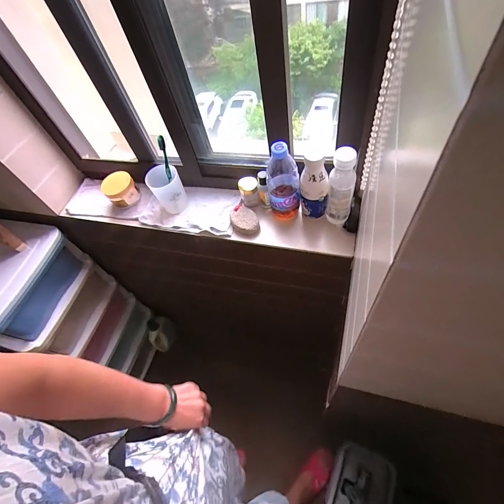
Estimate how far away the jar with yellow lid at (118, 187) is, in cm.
80.3
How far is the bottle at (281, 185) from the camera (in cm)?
65.1
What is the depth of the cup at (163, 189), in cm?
75.0
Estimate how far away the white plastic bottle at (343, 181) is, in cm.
61.2
